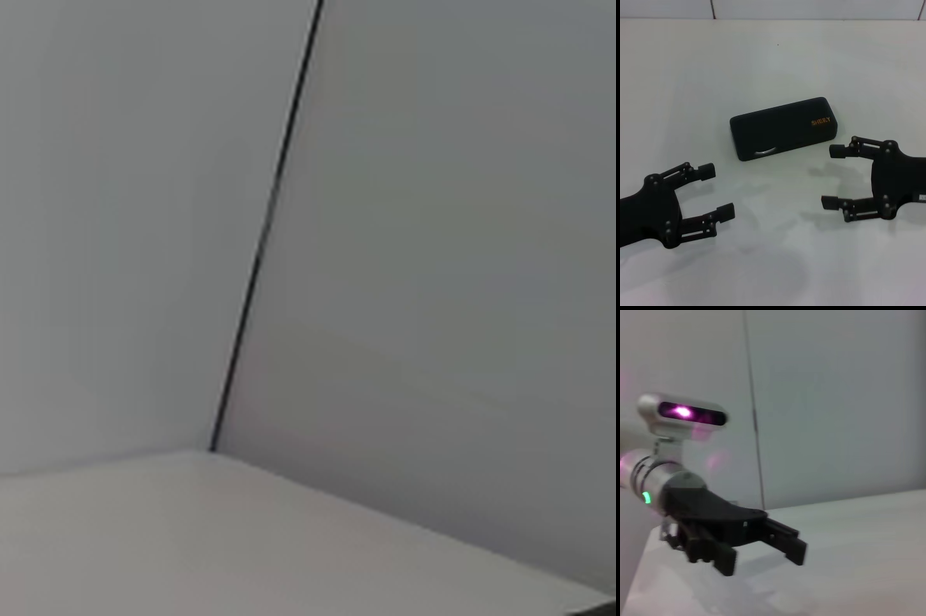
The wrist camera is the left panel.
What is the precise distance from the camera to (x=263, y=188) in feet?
3.194

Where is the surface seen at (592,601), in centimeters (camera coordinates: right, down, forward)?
(13.3, 13.7, 89.3)

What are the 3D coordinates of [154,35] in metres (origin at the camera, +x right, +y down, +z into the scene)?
(-0.068, -0.121, 0.835)

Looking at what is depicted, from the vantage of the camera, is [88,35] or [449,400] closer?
[88,35]

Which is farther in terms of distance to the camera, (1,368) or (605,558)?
(605,558)

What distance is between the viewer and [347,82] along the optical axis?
3.173ft

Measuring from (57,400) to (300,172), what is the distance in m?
0.200

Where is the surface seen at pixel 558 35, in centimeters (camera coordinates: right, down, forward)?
(12.3, -13.4, 92.7)

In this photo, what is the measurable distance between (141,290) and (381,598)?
194 mm

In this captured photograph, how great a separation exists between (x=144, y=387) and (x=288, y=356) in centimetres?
9.4

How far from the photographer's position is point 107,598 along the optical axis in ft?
2.320

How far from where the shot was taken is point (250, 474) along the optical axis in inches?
38.09

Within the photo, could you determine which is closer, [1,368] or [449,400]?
[1,368]

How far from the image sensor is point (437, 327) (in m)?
0.958

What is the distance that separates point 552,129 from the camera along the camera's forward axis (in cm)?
93.1

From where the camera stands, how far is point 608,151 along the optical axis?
92.3cm

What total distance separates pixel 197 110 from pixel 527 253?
0.181 metres

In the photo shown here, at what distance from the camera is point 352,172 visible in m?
0.969

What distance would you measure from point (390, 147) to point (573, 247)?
0.107m

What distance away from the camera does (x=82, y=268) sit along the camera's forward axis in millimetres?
841

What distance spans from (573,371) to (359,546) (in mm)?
144
